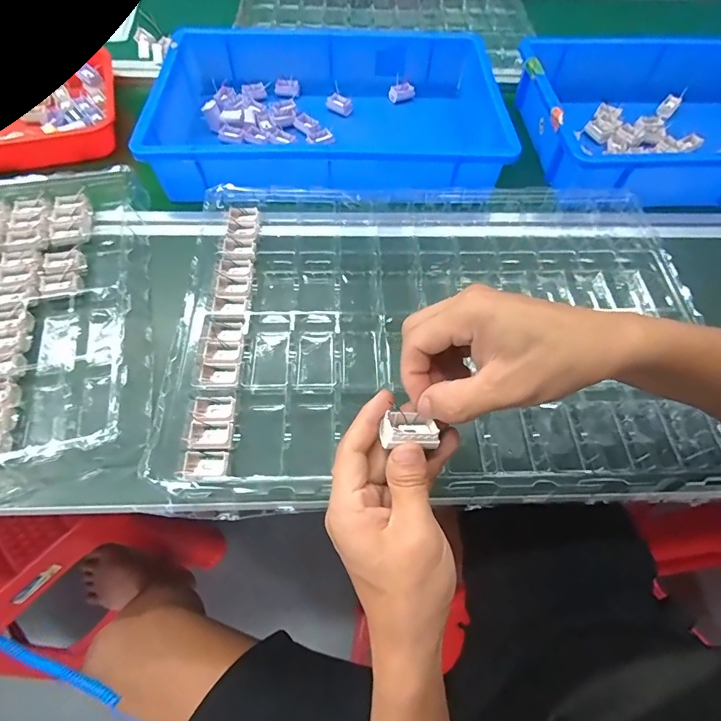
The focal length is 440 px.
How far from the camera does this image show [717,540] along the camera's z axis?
27.19 inches

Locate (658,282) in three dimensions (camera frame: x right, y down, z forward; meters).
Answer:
(0.323, -0.084, 0.473)

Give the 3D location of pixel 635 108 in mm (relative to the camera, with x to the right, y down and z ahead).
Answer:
(409, -374, 650)

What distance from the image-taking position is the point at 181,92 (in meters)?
0.597

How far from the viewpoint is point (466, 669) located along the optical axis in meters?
0.430

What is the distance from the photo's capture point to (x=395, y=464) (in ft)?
0.844

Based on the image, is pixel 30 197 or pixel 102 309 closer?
pixel 102 309

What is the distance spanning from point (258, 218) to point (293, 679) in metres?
0.474

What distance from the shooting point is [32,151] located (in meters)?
0.570

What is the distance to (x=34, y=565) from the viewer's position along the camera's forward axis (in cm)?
58.1

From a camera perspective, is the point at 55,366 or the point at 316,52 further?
the point at 316,52

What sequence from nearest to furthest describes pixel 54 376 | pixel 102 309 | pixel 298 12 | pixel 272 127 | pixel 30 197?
pixel 54 376 < pixel 102 309 < pixel 30 197 < pixel 272 127 < pixel 298 12

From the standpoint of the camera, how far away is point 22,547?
579 millimetres

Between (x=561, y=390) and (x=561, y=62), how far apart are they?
0.642 meters

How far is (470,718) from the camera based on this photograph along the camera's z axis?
36.3 cm

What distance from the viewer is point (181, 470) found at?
342 mm

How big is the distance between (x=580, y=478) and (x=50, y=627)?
3.490 ft

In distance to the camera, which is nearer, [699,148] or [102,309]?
[102,309]

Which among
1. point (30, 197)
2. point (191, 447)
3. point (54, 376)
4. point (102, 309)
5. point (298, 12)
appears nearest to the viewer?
point (191, 447)

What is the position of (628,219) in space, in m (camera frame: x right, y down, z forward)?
(0.321, -0.169, 0.523)

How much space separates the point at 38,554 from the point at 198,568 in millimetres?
396

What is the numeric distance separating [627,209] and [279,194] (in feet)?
1.351

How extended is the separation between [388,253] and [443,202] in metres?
0.112
